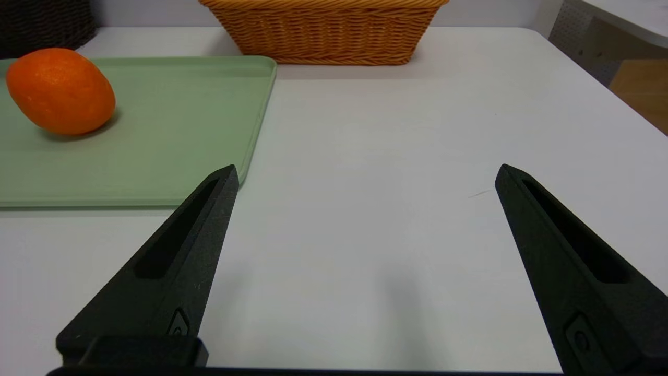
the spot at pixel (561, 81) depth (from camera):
42 cm
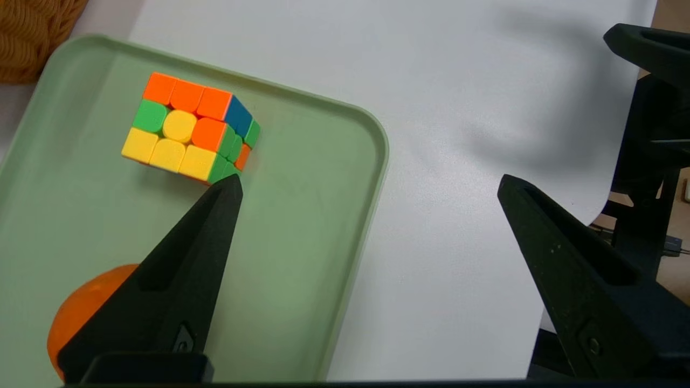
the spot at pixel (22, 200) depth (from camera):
26 cm
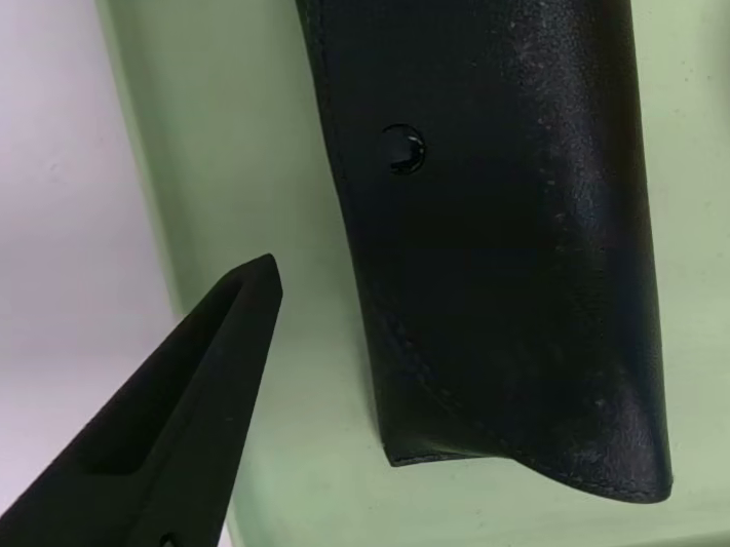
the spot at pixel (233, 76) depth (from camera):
17 cm
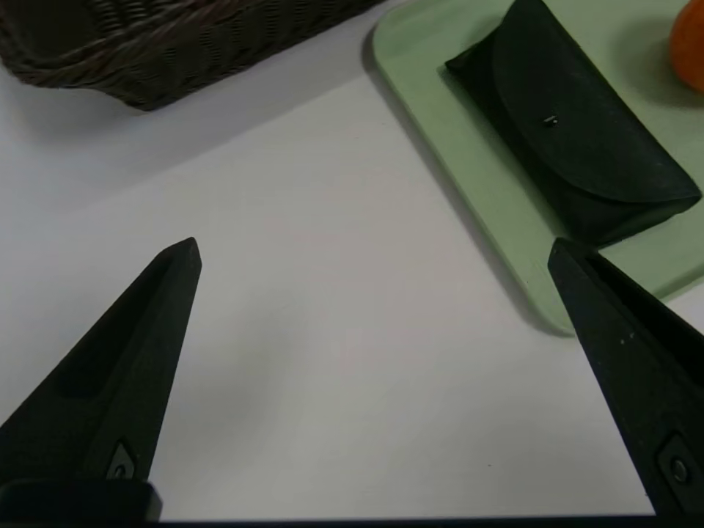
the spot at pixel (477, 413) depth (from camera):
29 cm
